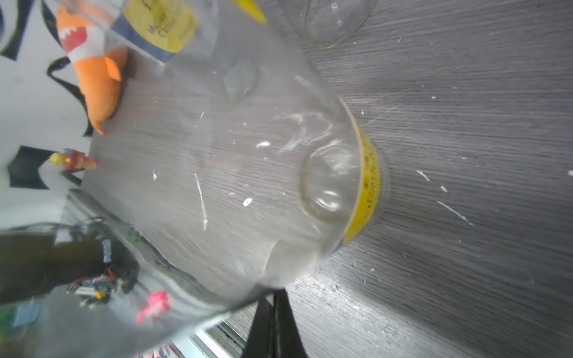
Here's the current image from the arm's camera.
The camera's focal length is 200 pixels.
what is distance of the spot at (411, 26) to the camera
5.7 inches
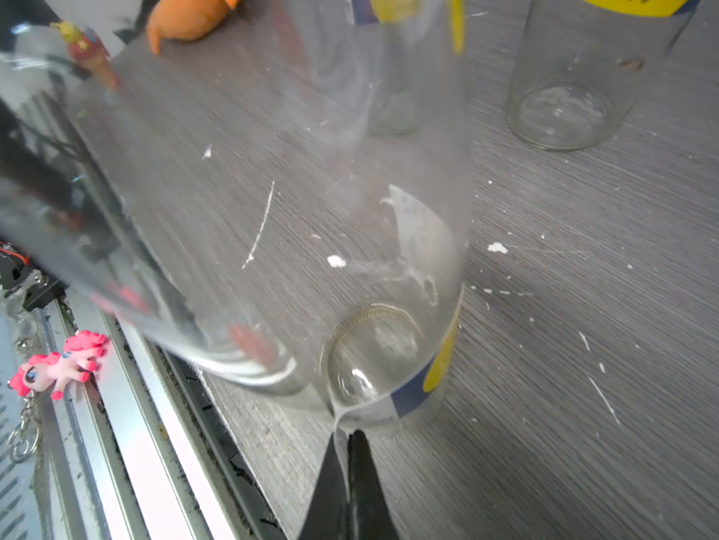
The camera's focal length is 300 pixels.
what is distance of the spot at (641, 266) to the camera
6.6 inches
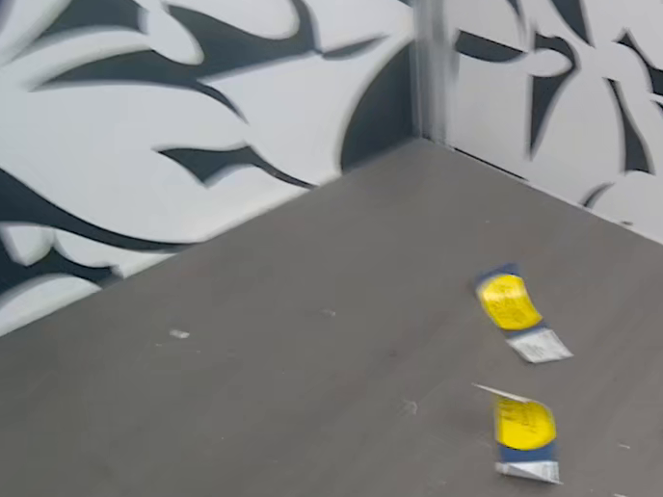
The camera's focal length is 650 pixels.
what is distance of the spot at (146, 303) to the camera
25.6 inches
